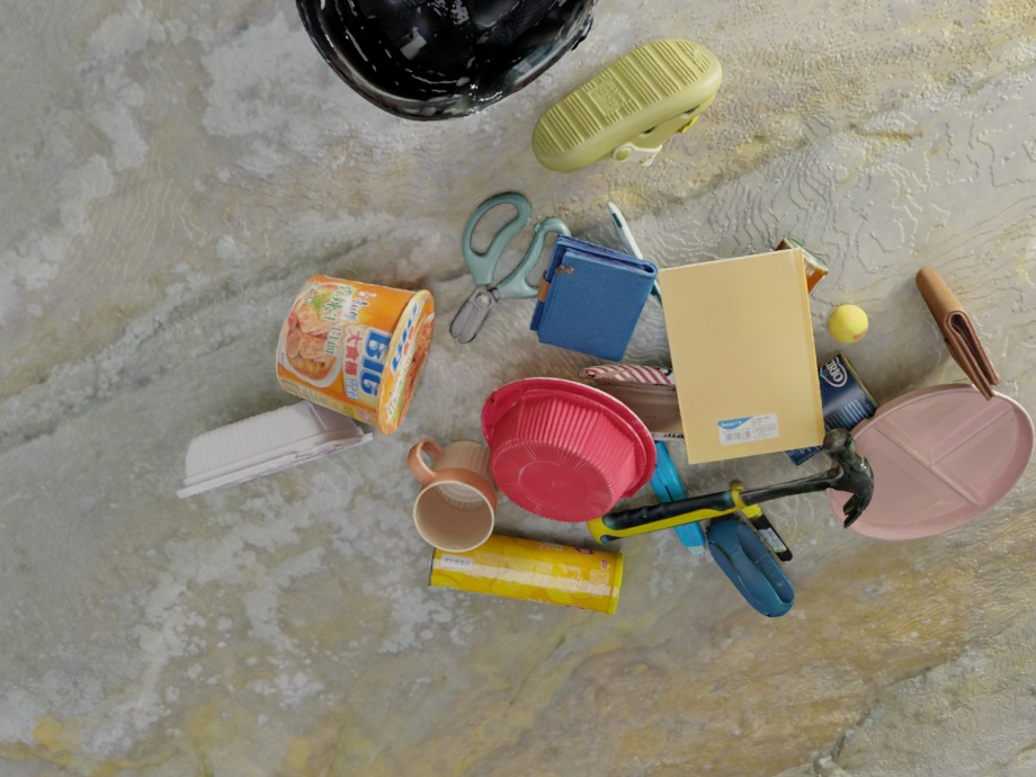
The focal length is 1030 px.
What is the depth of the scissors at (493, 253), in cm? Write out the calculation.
Edges: (529, 202), (453, 338)
Real size parallel to the image plane ≈ 16.0 cm
Size in pixels = √((529 − 453)² + (338 − 202)²) = 156 px
Distance = focal length × real size / size in pixels = 1030 × 16.0 / 156 = 105.6 cm
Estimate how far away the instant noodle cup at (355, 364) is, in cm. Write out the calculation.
Edges: (427, 290), (378, 432)
Real size parallel to the image plane ≈ 14.8 cm
Size in pixels = √((427 − 378)² + (432 − 290)²) = 150 px
Distance = focal length × real size / size in pixels = 1030 × 14.8 / 150 = 101.6 cm
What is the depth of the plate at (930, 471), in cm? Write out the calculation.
Edges: (854, 447), (1033, 447)
Real size parallel to the image plane ≈ 19.2 cm
Size in pixels = 1033 − 854 = 179 px
Distance = focal length × real size / size in pixels = 1030 × 19.2 / 179 = 110.5 cm
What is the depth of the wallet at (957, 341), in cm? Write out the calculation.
Edges: (925, 267), (991, 398)
Real size parallel to the image plane ≈ 14.6 cm
Size in pixels = √((991 − 925)² + (398 − 267)²) = 147 px
Distance = focal length × real size / size in pixels = 1030 × 14.6 / 147 = 102.3 cm
